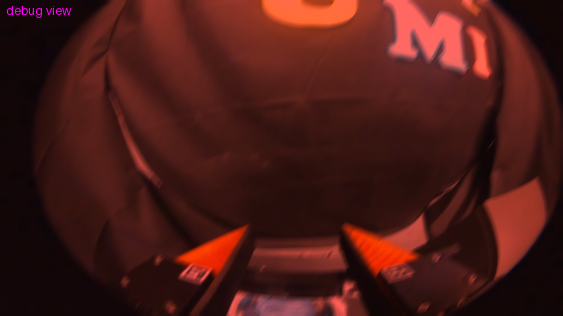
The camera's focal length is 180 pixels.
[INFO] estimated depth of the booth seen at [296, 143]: 59.6cm
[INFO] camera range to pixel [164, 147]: 50.2cm
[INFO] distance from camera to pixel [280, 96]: 50.2cm
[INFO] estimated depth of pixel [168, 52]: 34.4cm
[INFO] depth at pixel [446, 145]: 56.7cm
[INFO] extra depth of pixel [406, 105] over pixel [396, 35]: 14.2cm
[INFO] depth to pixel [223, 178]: 63.0cm
